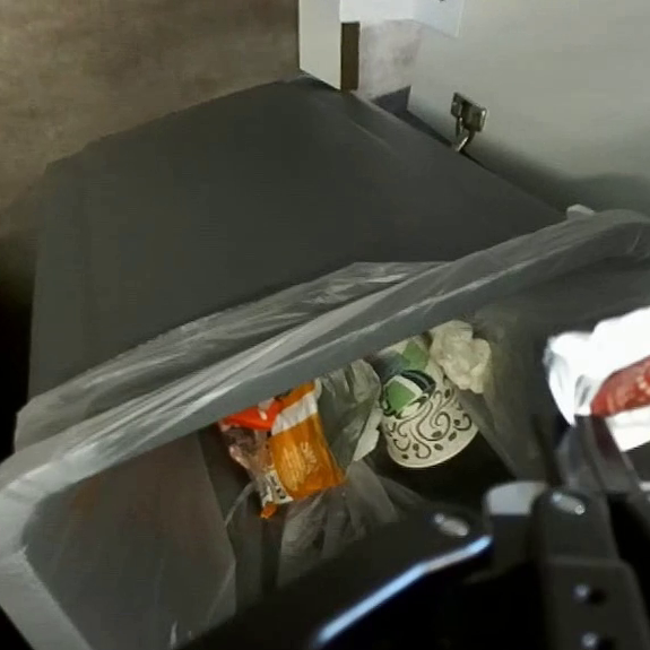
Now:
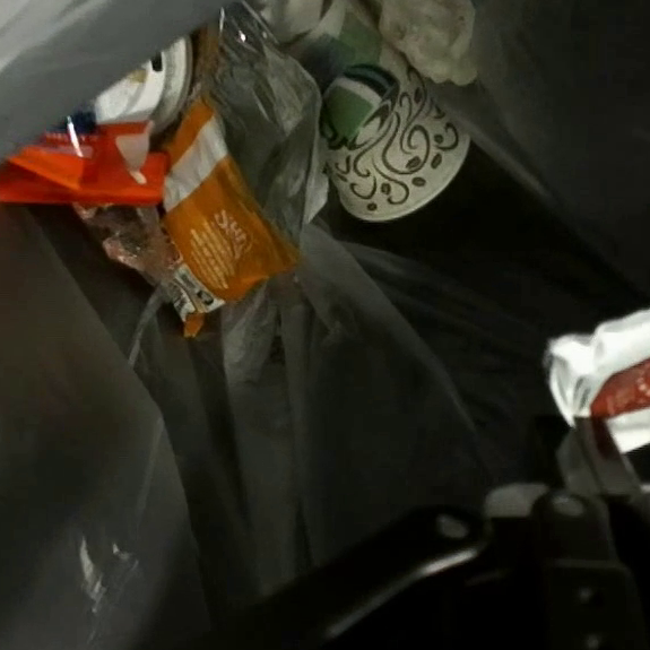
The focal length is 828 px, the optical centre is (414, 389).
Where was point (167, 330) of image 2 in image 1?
[251, 510]
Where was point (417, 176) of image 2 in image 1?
[438, 443]
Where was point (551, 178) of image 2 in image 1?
[518, 463]
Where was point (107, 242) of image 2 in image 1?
[232, 447]
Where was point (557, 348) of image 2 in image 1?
moved
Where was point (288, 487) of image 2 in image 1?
hidden
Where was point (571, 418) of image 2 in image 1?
on the gripper
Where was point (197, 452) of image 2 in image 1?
[249, 595]
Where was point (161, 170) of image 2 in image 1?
[276, 410]
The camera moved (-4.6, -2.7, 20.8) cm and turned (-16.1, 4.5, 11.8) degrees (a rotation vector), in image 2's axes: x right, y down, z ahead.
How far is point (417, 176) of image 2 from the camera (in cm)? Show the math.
In image 1: (438, 443)
Lens distortion: small
With the camera's turn undone = (438, 443) rotated by (16.1, -4.5, -11.8) degrees = (359, 210)
Parallax in x = 359 - 417 = -58 px
Pixels from centre = 359 - 414 = -55 px
Depth = (focal length × move right - pixels from centre × move ahead) / parallax = (828 × (-4.6) - (-55) × 20.8) / (-58) = (-3808.8 - (-1144)) / (-58) = -2664.8 / (-58) = 45.9 cm
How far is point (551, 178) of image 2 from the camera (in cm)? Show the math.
In image 1: (518, 463)
Lens distortion: small
With the camera's turn undone = (518, 463) rotated by (16.1, -4.5, -11.8) degrees = (443, 213)
Parallax in x = 443 - 551 = -108 px
Pixels from centre = 443 - 414 = 29 px
Depth = (focal length × move right - pixels from centre × move ahead) / parallax = (828 × (-4.6) - 29 × 20.8) / (-108) = (-3808.8 - 603.2) / (-108) = -4412 / (-108) = 40.9 cm
